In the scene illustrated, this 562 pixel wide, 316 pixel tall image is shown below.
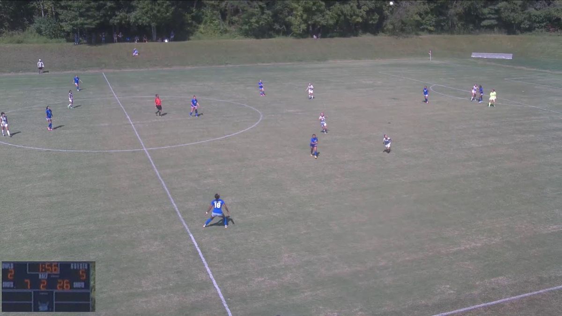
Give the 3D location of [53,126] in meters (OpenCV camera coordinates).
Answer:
(-14.66, -2.05, 34.19)

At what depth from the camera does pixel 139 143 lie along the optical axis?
30.2 m

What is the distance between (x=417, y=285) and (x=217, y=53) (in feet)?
206

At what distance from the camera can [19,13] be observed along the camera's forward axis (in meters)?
75.9

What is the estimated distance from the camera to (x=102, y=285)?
15297 millimetres

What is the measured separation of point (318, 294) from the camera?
49.2ft

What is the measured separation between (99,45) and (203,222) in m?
58.6

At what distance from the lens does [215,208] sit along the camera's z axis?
1878cm

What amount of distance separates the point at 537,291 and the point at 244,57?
206 feet

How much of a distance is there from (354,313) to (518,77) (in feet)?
169

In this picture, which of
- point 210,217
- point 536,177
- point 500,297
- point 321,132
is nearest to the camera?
point 500,297

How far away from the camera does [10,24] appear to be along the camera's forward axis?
74.6 metres

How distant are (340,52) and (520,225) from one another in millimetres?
62306

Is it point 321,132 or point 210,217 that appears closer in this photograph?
point 210,217

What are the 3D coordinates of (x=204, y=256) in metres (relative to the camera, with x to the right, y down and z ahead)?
(-2.47, 3.18, 17.12)

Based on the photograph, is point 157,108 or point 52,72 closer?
point 157,108

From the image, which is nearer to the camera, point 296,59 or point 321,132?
point 321,132

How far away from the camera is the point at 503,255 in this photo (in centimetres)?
1722

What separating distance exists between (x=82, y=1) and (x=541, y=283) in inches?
2772

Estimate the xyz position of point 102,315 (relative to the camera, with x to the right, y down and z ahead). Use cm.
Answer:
(-469, 414, 1397)

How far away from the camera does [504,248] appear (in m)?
17.7

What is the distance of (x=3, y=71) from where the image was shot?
6075cm

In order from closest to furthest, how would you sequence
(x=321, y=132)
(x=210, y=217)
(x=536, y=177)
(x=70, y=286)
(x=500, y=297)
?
(x=70, y=286) < (x=500, y=297) < (x=210, y=217) < (x=536, y=177) < (x=321, y=132)
